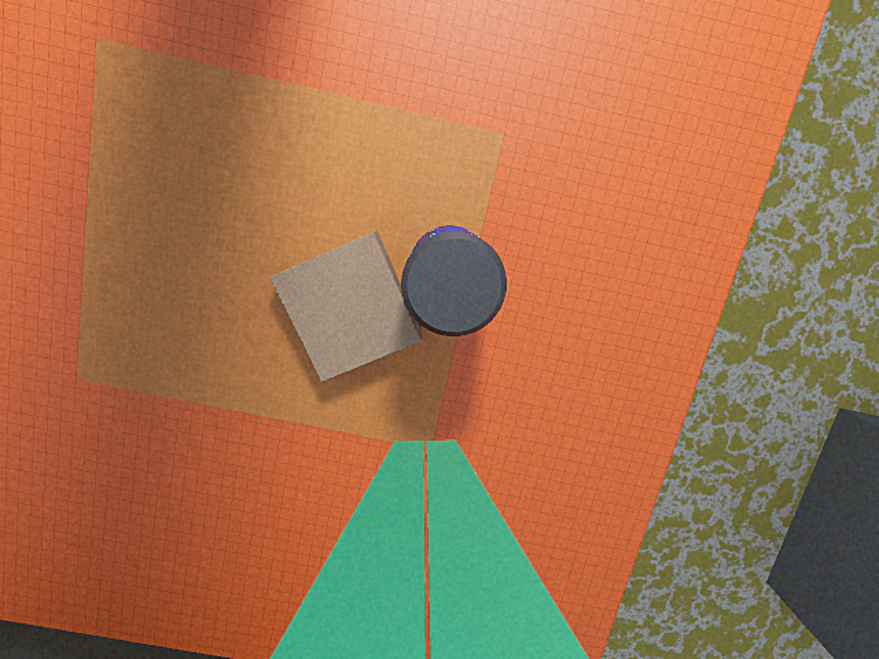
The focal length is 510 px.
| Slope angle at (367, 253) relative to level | 0° |
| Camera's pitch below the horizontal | 77° |
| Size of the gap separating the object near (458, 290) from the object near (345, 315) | 0.4 inches |
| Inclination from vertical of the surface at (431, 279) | 90° |
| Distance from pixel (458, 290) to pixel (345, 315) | 5.1 inches |
